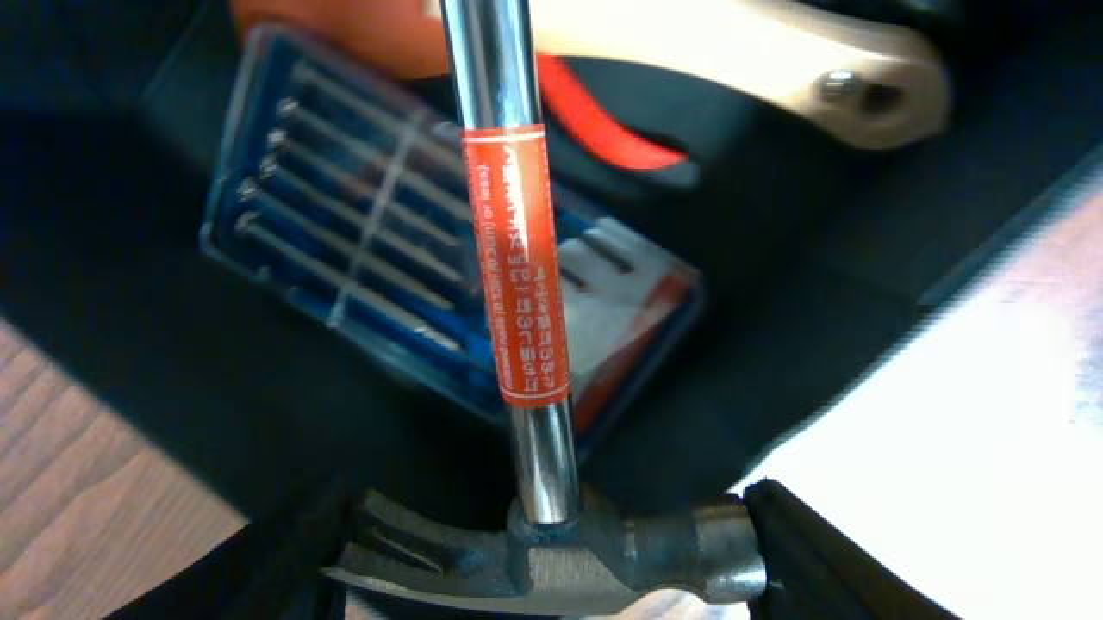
Input: Tell me how long the red label at (504, 152) is, end to end. (in centimeters) Use a full sentence.
Output: Based on the photo, the length of the red label at (504, 152) is estimated at 3.7 centimetres.
Input: depth of the red label at (504, 152)
(in centimeters) Use a full sentence.
Output: The distance between the lens and the red label at (504, 152) is 6.7 centimetres.
